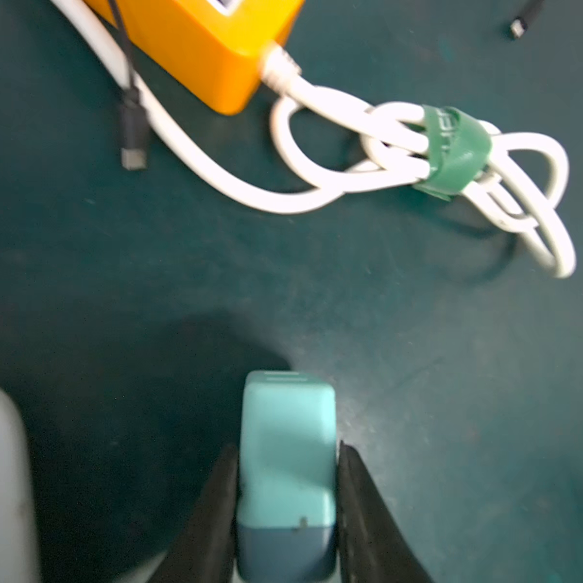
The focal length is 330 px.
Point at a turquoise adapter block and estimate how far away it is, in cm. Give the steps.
Position in the image: (285, 511)
Edges: (239, 476), (335, 477)
Apparent span = sqrt((335 - 239)^2 + (477 - 476)^2) = 96 px
Real span: about 2.3 cm
Depth = focal length * real span / apparent span = 330 * 2.3 / 96 = 7.9 cm
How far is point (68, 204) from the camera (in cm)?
10.7
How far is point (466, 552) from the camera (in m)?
0.154
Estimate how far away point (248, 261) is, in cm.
12.8
